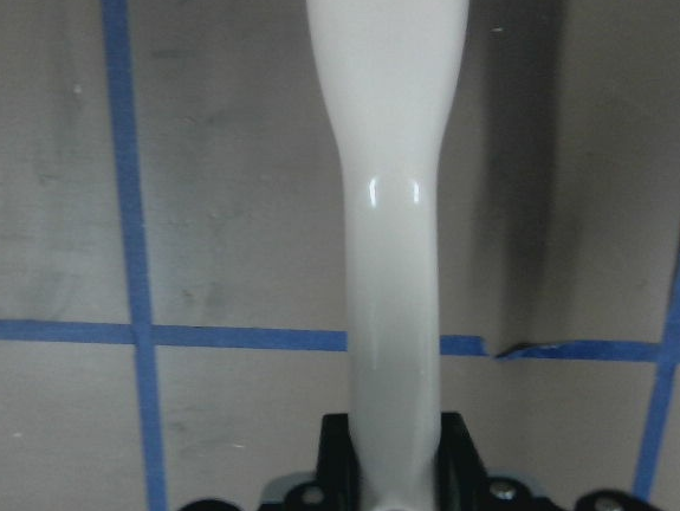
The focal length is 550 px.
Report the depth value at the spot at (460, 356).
25.0 centimeters

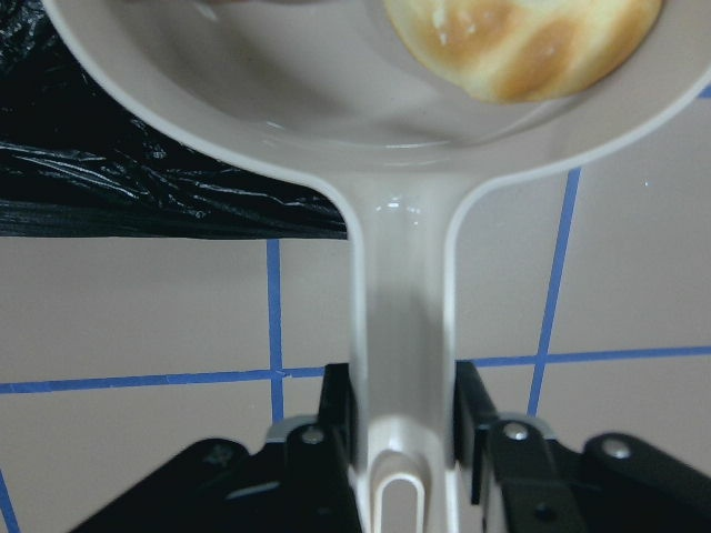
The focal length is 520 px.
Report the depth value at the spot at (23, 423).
41.8 centimeters

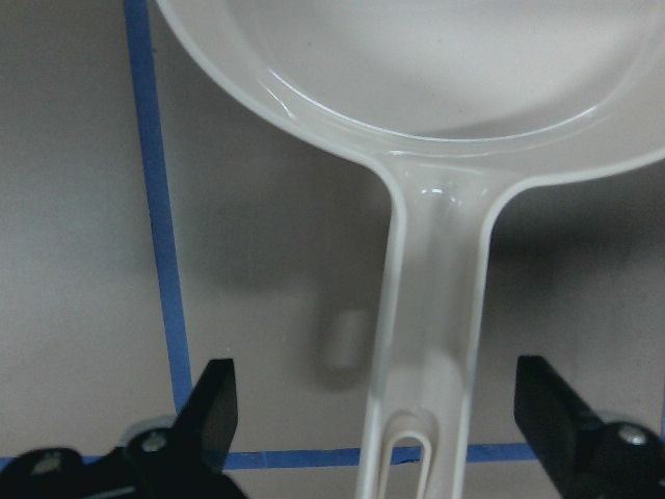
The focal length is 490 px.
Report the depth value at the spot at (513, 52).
19.9 centimeters

